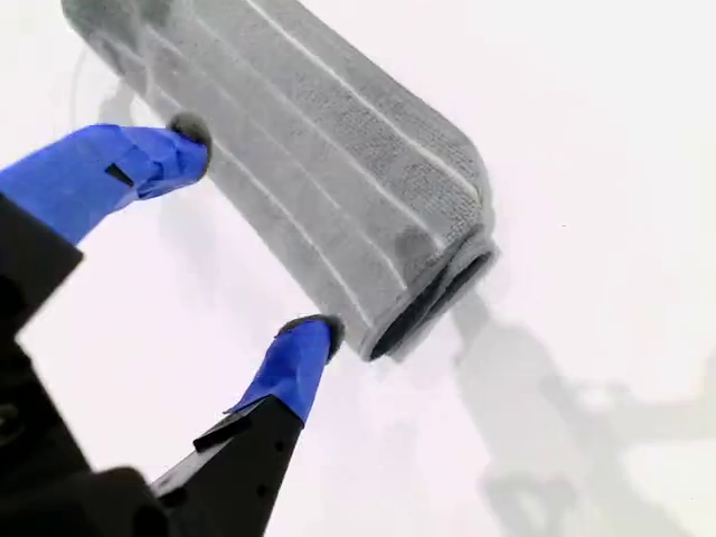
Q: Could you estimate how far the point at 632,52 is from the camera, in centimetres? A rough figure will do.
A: 19 cm
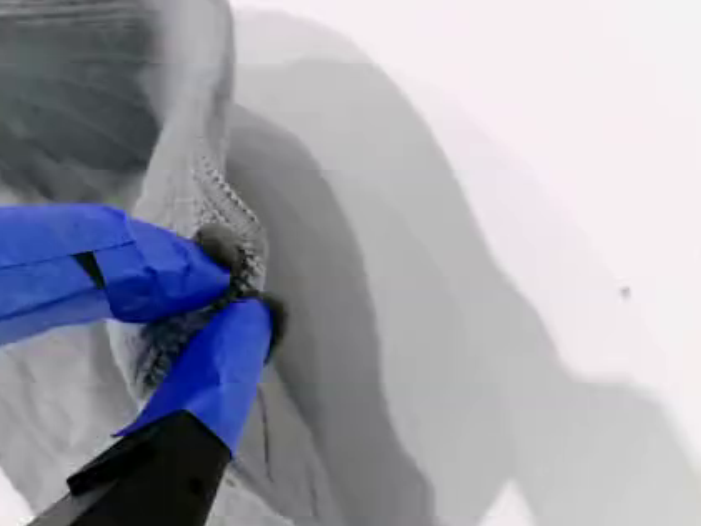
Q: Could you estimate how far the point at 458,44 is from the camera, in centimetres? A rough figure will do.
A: 22 cm
